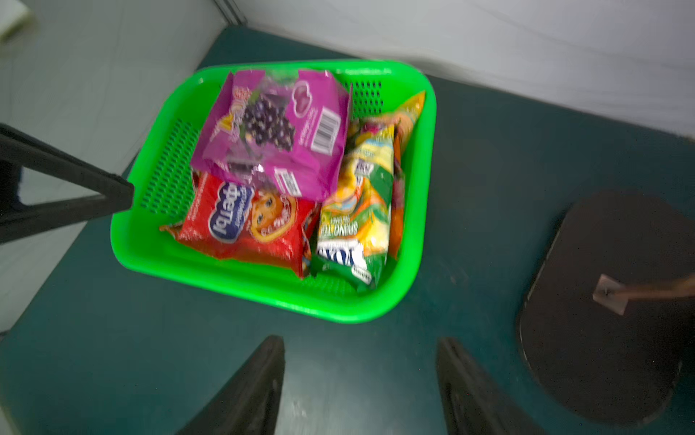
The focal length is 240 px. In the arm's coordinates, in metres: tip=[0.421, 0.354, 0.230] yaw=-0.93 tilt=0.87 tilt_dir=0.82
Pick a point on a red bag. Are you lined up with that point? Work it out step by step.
Red bag: pixel (244, 229)
Where the gripper would land if it went straight down: (389, 333)
Error right in the image ≈ -0.175 m
Error up in the image ≈ 0.113 m
Image right, in the arm's axes = (cos(yaw), sin(yaw)) = (cos(-0.93), sin(-0.93)) = (0.598, -0.802)
Image up, in the arm's axes = (-sin(yaw), cos(yaw)) = (0.802, 0.598)
Move = error right × image right + error up × image up = -0.175 × (0.598, -0.802) + 0.113 × (0.802, 0.598) = (-0.014, 0.208) m
New position = tip + move = (0.421, 0.354) + (-0.014, 0.208) = (0.407, 0.562) m
Length of the move = √((-0.014)² + 0.208²) = 0.208 m
Lined up (within 0.02 m)? 0.208 ≥ 0.02, so no
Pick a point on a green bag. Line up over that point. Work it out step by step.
Green bag: pixel (357, 211)
Where the gripper would land if it went straight down: (389, 333)
Error right in the image ≈ -0.019 m
Error up in the image ≈ 0.108 m
Image right, in the arm's axes = (cos(yaw), sin(yaw)) = (cos(-0.93), sin(-0.93)) = (0.598, -0.802)
Image up, in the arm's axes = (-sin(yaw), cos(yaw)) = (0.802, 0.598)
Move = error right × image right + error up × image up = -0.019 × (0.598, -0.802) + 0.108 × (0.802, 0.598) = (0.075, 0.080) m
New position = tip + move = (0.421, 0.354) + (0.075, 0.080) = (0.496, 0.434) m
Length of the move = √(0.075² + 0.080²) = 0.110 m
Lined up to begin with (within 0.02 m)? 0.110 ≥ 0.02, so no
